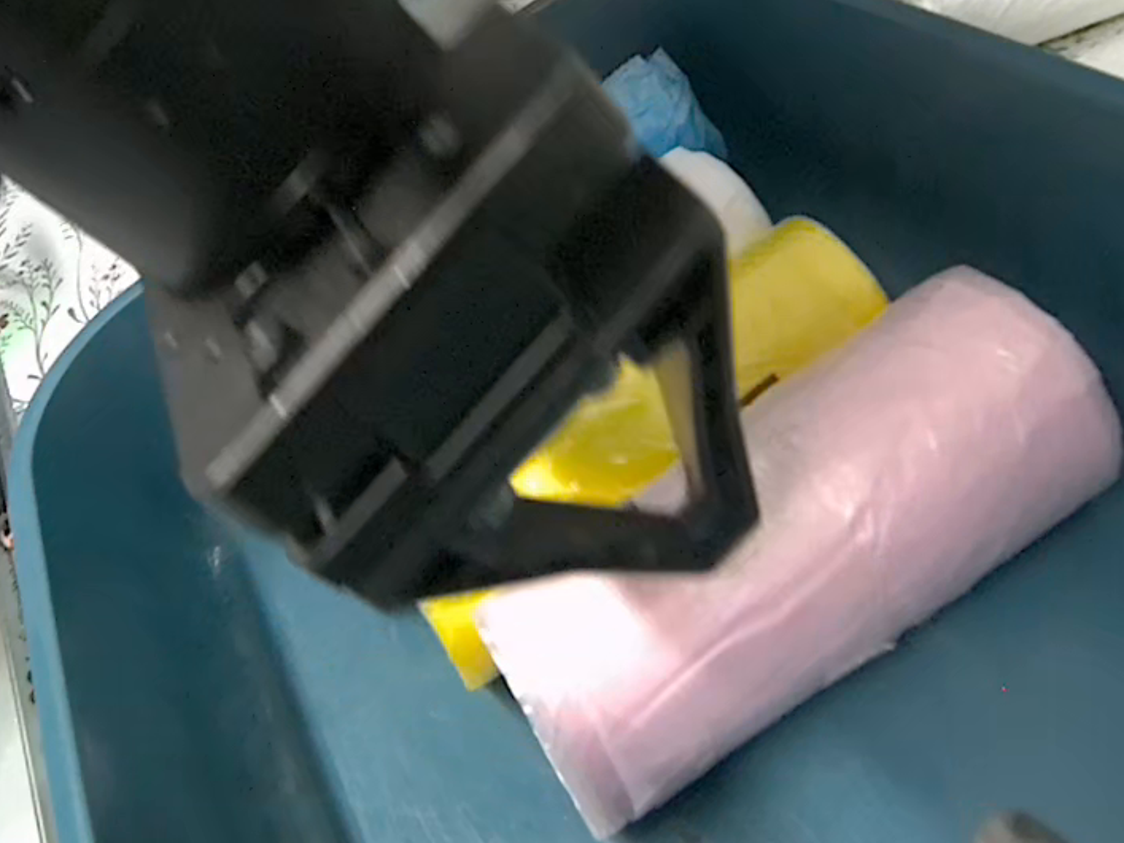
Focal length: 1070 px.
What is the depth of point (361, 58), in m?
0.135
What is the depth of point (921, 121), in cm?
26.4
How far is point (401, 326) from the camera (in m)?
0.120
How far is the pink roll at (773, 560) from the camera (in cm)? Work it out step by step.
Real span ≈ 12.6 cm
Opposite edges: (537, 734), (1073, 341)
Apparent span = √((1073 - 537)² + (734 - 341)²) = 665 px
Depth = focal length · real span / apparent span = 1070 · 12.6 / 665 = 20.3 cm
